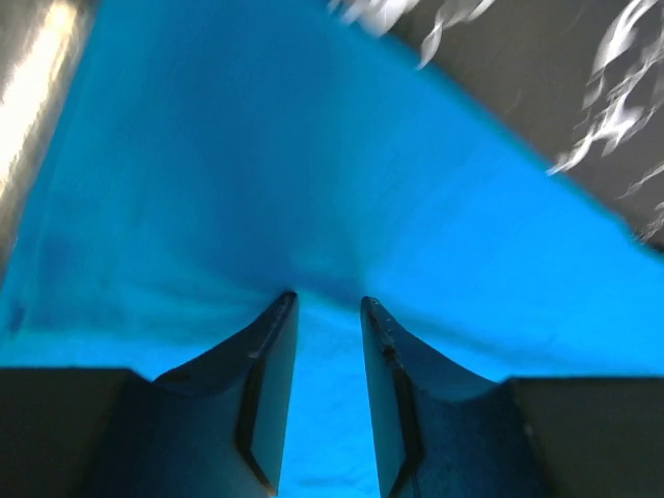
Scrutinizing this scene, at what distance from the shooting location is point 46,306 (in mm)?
123

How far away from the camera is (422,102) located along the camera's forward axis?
0.13 meters

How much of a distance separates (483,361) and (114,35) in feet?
0.70

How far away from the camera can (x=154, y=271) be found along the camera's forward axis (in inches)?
5.13

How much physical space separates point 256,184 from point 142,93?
3.9 cm

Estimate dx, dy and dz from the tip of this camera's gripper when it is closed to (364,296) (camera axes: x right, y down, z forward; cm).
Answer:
(1.5, -0.1, 1.7)

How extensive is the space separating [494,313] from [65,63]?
0.19 m

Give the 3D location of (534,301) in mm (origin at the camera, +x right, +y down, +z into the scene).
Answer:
(103, 25, 205)

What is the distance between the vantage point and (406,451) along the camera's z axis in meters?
0.07

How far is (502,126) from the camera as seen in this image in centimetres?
14.2

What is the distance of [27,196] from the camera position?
0.10 m

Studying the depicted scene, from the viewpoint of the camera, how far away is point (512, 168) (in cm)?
15.3

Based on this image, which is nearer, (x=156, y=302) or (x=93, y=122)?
(x=93, y=122)

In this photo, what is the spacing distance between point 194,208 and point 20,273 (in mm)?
52

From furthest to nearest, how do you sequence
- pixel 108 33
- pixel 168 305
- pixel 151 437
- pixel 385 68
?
pixel 168 305
pixel 385 68
pixel 108 33
pixel 151 437

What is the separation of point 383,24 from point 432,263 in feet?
0.30

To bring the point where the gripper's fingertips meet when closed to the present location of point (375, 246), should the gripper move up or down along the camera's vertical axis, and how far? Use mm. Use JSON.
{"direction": "up", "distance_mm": 22}

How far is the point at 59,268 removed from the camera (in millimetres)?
118

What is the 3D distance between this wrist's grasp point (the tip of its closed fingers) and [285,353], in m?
0.03

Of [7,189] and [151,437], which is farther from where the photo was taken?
[7,189]

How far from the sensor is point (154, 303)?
137 mm

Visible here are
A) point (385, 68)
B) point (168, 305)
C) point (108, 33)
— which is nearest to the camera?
point (108, 33)

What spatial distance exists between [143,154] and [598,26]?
0.15 meters

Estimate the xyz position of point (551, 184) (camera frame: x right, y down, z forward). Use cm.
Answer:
(9.0, -2.8, 16.5)

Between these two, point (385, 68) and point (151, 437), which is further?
point (385, 68)

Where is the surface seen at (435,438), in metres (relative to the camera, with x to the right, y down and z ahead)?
(0.013, 0.024, 0.052)

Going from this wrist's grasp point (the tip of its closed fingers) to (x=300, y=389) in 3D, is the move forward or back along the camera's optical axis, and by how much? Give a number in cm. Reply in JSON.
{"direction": "forward", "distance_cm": 3.4}
